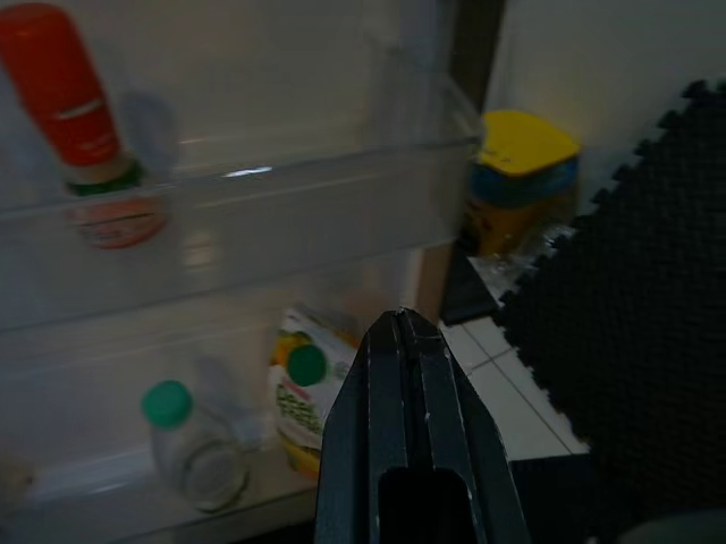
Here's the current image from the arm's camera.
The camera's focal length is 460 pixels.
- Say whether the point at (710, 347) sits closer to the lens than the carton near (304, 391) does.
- nope
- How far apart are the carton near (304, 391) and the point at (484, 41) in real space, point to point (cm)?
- ~29.8 centimeters
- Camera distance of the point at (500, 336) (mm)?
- ~972 millimeters
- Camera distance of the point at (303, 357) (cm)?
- ~38.4 centimeters
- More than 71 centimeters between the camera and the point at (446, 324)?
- yep
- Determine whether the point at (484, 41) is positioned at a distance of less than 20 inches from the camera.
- yep
